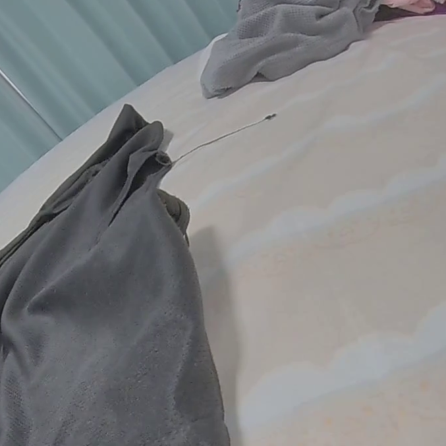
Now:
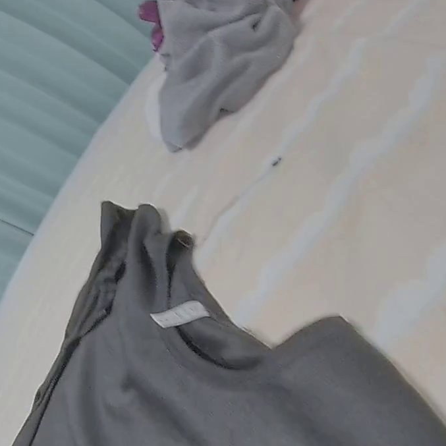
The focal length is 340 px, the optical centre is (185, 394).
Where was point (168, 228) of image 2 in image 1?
[163, 147]
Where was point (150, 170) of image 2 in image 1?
[180, 105]
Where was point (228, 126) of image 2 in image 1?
[256, 88]
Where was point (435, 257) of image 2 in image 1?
[343, 197]
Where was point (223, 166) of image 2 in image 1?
[231, 113]
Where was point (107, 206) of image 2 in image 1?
[127, 109]
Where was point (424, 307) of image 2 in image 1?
[313, 227]
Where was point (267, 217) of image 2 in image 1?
[237, 152]
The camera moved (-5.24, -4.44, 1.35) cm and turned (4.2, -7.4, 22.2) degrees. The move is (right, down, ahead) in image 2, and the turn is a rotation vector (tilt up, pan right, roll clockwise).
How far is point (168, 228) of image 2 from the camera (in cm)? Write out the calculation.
In image 1: (163, 147)
Lens distortion: too large to triangulate
Depth ≈ 29.6 cm
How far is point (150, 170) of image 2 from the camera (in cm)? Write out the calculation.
In image 1: (180, 105)
Lens distortion: too large to triangulate
Depth ≈ 38.2 cm
